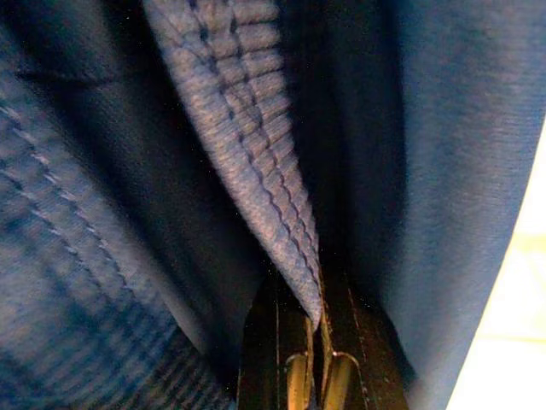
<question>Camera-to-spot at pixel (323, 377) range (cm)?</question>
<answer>6.6</answer>
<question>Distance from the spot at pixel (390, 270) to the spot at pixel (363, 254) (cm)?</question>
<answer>0.6</answer>
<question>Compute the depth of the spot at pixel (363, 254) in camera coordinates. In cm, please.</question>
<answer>7.5</answer>
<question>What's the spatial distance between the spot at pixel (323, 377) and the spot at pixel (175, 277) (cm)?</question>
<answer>4.1</answer>
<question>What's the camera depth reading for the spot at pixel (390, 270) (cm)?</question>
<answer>7.3</answer>
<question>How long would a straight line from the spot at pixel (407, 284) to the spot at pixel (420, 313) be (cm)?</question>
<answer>0.8</answer>
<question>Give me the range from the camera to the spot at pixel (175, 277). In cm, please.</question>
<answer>8.2</answer>
